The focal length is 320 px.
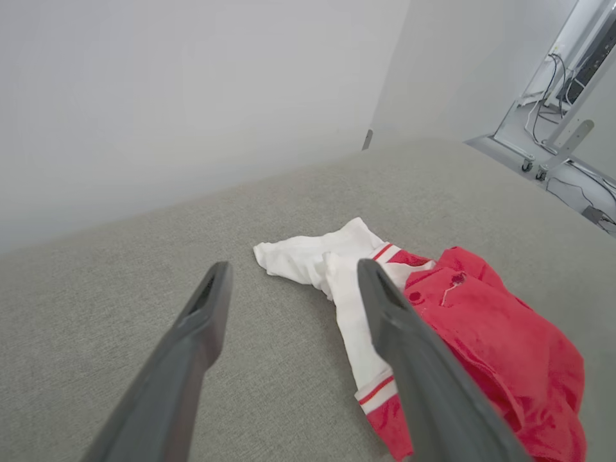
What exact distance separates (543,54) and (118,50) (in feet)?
4.813

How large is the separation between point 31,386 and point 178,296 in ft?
0.398

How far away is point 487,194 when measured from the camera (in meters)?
0.528

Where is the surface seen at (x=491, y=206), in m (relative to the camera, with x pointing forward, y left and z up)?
(0.500, -0.286, 0.039)

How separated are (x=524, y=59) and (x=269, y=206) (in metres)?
1.225

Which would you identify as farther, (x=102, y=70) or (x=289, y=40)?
(x=289, y=40)

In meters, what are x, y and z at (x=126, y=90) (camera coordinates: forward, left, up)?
(0.377, 0.227, 0.176)

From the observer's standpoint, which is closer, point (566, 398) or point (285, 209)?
point (566, 398)

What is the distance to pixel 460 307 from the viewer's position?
24.4 cm

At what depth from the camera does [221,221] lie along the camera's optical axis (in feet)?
1.237

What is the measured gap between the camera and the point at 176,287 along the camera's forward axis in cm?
29.7

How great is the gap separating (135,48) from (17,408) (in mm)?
372

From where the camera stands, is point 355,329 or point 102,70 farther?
point 102,70

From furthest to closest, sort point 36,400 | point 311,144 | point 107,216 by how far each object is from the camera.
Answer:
point 311,144 > point 107,216 > point 36,400

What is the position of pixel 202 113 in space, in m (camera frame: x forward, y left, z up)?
(0.466, 0.159, 0.177)

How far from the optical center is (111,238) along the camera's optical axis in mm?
336

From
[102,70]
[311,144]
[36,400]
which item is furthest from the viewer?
[311,144]

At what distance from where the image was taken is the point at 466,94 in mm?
1020

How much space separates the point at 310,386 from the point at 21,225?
1.417ft

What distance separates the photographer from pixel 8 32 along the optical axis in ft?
0.901

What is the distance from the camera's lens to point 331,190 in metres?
0.459

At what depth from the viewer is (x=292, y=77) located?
52.8cm

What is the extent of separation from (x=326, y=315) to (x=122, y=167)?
358mm
